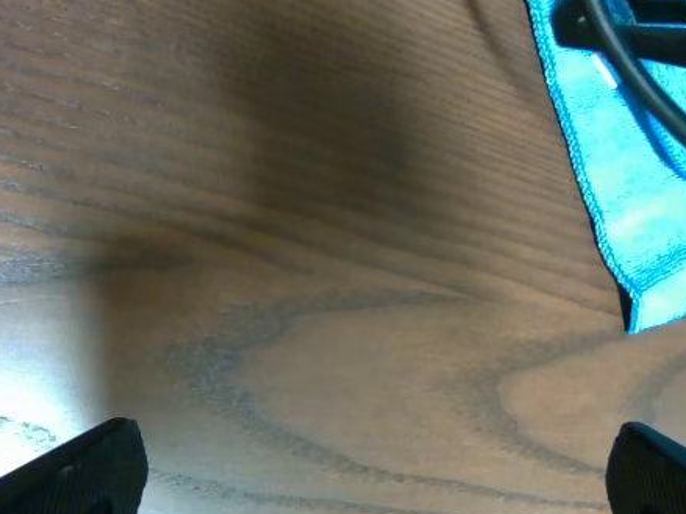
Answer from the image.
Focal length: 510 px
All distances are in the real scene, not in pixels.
the point at 619,235 distance from the point at 144,191 - 209 mm.
the point at 561,452 depth - 222 mm.
camera range to the point at 619,235 - 236 mm.
true distance the point at 264,63 to the point at 175,264 - 76 mm.
depth at the point at 144,191 - 166 mm.
the point at 577,239 to the point at 561,452 straight line - 97 mm.
depth reading for the point at 175,264 - 169 mm.
